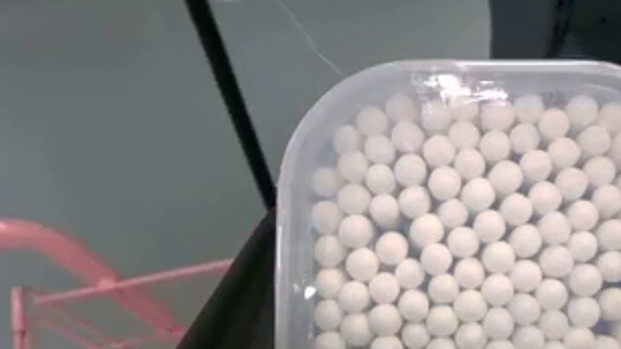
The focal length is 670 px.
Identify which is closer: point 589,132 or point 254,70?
point 589,132

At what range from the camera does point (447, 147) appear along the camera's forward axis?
10.9cm

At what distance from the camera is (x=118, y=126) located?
193.3 centimetres

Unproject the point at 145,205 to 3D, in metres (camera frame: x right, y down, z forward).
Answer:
(-0.397, 0.083, 1.733)

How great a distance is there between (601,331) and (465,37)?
199.3cm

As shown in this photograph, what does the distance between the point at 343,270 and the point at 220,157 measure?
1718 mm

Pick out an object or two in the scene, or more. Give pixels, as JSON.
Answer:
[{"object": "clear cotton swab box", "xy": [498, 325]}]

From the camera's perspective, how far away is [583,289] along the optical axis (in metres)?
0.101

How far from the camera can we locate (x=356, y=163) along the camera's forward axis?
111mm

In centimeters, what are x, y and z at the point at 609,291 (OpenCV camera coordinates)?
(4.8, 1.8, 9.9)

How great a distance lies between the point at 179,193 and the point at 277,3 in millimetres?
786

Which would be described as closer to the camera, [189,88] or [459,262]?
[459,262]

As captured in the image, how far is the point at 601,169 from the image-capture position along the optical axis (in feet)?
0.333

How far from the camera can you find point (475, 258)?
4.09 inches

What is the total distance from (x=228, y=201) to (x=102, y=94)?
1.850ft

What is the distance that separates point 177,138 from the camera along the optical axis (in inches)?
73.61

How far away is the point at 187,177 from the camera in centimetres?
177.6
